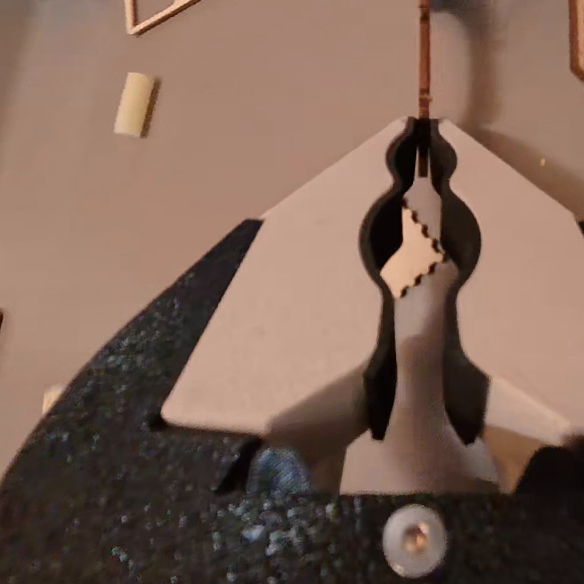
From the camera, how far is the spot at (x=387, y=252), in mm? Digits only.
107
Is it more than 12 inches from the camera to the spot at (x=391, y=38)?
no
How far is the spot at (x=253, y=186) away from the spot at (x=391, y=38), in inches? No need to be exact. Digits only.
3
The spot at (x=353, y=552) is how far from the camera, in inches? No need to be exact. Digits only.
2
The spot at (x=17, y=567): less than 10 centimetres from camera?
yes
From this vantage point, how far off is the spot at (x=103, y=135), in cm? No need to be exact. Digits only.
24
